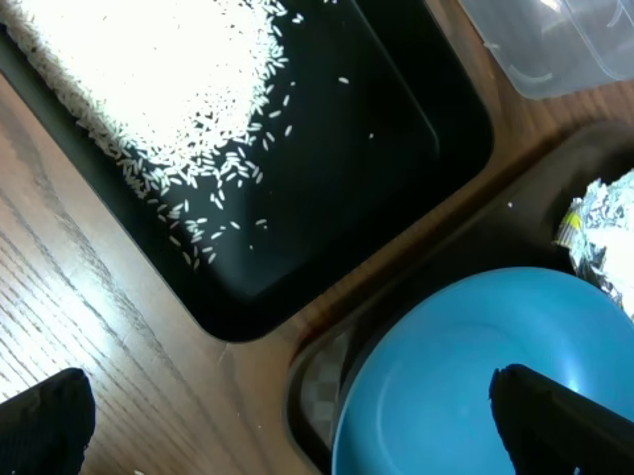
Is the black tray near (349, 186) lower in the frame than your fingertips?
no
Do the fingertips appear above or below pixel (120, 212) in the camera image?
below
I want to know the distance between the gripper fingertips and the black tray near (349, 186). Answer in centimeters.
17.6 cm
